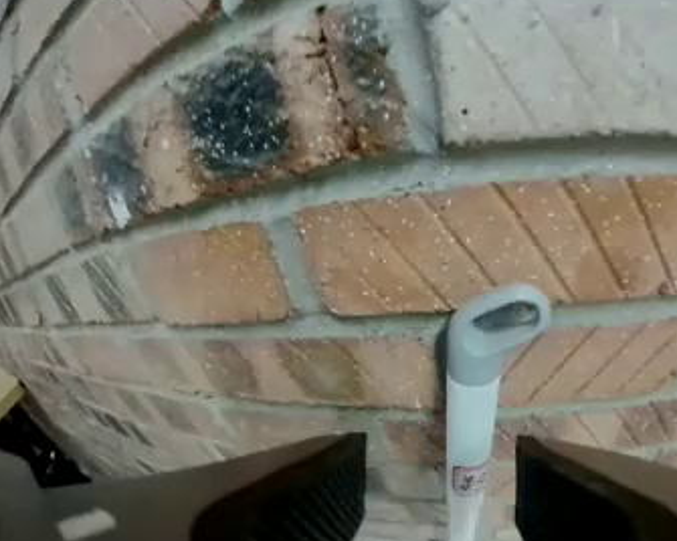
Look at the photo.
* **the brick wall at column 613, row 83 depth (from camera) (metres):** 0.057
* **relative depth pixel column 508, row 313 wrt pixel column 524, row 124 (metres):** 0.027
* **far object pixel column 413, row 31 vs the long-handled broom at column 467, row 457:** long-handled broom at column 467, row 457
* **pixel column 340, row 223 depth (from camera) (metres):** 0.114
* **pixel column 508, row 338 distance to camera (metres):** 0.101
